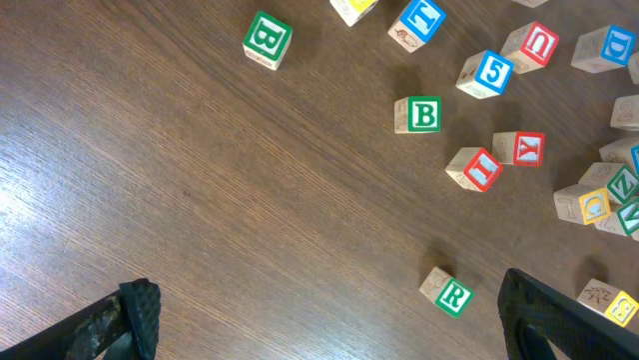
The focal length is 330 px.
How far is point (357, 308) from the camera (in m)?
0.32
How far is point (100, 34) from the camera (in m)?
0.27
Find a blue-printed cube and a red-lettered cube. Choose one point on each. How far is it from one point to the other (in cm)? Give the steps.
Blue-printed cube: pixel (486, 71), depth: about 28.3 cm
Red-lettered cube: pixel (531, 43), depth: about 28.7 cm
Gap in the image plane: about 5.0 cm
Depth gap = 28.7 - 28.3 = 0.4 cm
Straight-line distance = sqrt(gap in the image plane^2 + depth gap^2) = sqrt(5.0^2 + 0.4^2) = 5.0 cm
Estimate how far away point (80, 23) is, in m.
0.26
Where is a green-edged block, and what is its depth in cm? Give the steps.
Position in the image: (455, 296)
Edges: (446, 311), (463, 285)
Size in pixels = sqrt((463 - 446)^2 + (311 - 285)^2) = 31 px
True size: about 2.9 cm
Depth = focal length * true size / size in pixels = 330 * 2.9 / 31 = 30.9 cm
